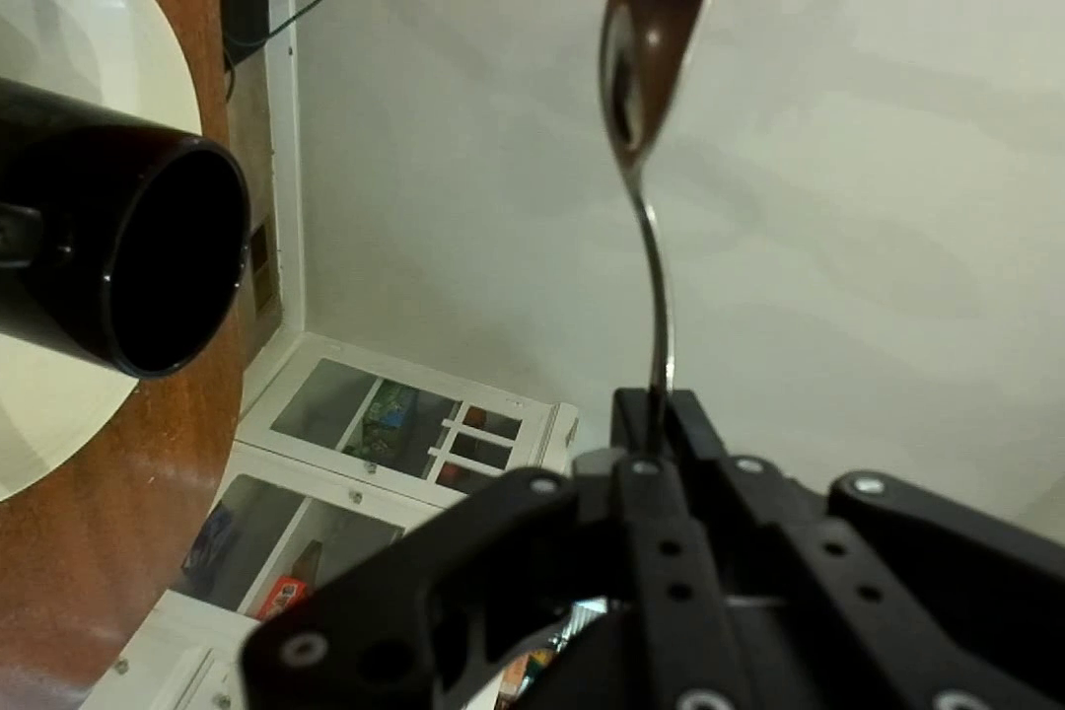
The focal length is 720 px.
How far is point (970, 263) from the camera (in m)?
1.750
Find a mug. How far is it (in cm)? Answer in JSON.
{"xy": [68, 210], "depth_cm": 20.2}
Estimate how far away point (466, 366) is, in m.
2.437
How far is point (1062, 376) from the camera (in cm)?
188.3
